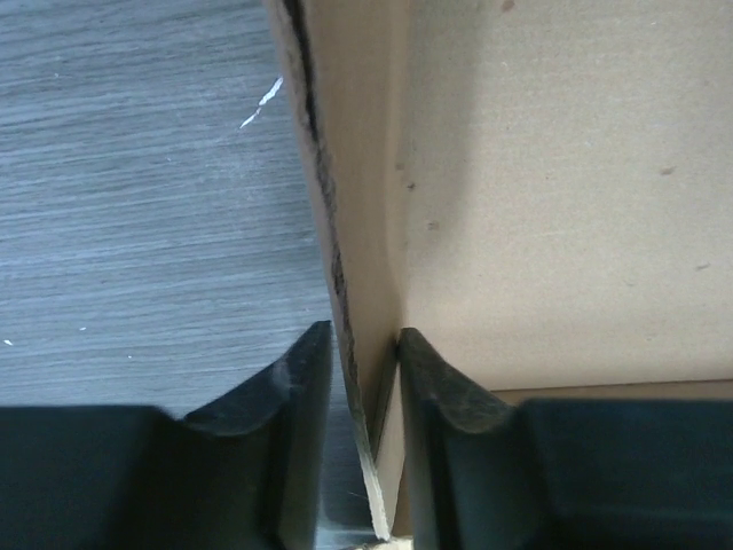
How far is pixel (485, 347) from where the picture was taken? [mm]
181mm from the camera.

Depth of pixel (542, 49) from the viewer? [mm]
It's 107mm away.

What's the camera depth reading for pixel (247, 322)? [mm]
Its depth is about 176mm.

